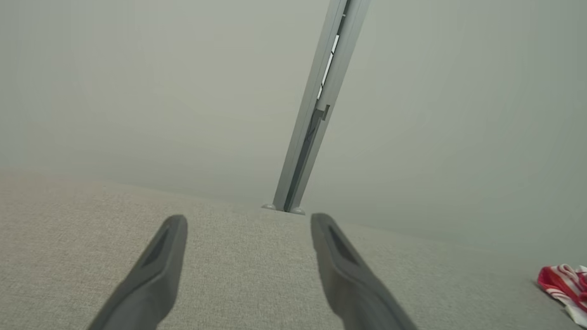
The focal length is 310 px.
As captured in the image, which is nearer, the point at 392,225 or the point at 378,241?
the point at 378,241

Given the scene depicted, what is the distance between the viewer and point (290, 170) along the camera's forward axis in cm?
75.0

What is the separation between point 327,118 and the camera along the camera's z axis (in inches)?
28.56

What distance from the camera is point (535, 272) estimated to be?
52.9cm

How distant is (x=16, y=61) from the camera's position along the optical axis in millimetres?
584

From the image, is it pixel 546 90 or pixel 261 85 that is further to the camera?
pixel 546 90

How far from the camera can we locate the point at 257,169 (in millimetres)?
734

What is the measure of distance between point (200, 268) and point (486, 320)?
1.014 feet

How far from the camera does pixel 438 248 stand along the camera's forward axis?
1.648 ft

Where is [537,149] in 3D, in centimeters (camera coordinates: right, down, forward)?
(57.8, -3.5, 80.9)

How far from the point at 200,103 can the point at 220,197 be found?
0.22 metres

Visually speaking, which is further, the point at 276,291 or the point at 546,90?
the point at 546,90

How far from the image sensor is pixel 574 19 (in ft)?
2.33

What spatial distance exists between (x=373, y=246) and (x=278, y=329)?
0.23 meters

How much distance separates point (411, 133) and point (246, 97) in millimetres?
382

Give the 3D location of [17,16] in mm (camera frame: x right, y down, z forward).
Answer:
(-531, -292, 560)

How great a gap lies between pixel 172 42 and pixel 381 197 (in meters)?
0.59

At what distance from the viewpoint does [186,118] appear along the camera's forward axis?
0.67 m

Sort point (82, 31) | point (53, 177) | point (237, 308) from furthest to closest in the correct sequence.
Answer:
point (82, 31) > point (53, 177) > point (237, 308)

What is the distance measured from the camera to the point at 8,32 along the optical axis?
56.5 centimetres

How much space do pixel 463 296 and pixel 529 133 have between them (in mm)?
592

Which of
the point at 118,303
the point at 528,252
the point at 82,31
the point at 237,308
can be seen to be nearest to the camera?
the point at 118,303

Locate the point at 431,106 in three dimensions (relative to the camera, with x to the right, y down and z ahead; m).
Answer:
(0.301, -0.127, 0.745)
